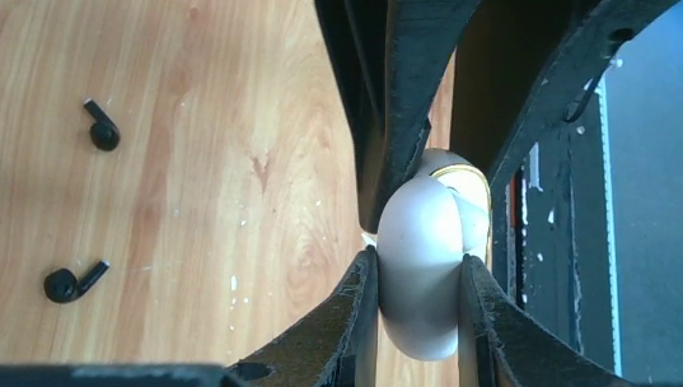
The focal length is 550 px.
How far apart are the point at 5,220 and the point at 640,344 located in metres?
0.54

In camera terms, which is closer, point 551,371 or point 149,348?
point 551,371

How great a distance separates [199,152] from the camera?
0.36 metres

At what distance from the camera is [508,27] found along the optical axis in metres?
0.15

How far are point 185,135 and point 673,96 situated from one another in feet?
1.96

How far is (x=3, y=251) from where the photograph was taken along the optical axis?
0.31 meters

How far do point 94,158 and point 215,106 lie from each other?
3.10 inches

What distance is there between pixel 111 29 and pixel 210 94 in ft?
0.22

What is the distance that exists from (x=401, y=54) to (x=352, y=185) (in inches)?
11.26

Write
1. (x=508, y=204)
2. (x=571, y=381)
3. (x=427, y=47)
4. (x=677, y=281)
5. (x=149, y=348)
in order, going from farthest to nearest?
1. (x=677, y=281)
2. (x=508, y=204)
3. (x=149, y=348)
4. (x=427, y=47)
5. (x=571, y=381)

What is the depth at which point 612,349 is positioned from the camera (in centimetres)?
49.4

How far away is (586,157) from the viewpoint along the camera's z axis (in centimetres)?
53.7

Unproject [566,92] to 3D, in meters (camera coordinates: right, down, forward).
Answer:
(0.059, -0.027, 0.139)

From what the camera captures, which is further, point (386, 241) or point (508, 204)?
point (508, 204)

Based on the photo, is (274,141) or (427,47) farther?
(274,141)

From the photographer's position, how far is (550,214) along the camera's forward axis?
0.50m

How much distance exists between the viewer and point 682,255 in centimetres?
58.5

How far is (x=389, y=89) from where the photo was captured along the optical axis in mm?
132

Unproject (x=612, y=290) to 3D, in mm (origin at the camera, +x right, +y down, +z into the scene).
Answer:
(268, 97, 511)

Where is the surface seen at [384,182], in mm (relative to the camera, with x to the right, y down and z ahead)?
(13, -3, 157)

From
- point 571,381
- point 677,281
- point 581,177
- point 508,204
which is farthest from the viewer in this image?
point 677,281

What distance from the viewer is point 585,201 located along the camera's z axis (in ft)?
1.71

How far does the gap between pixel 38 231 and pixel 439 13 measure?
0.899ft
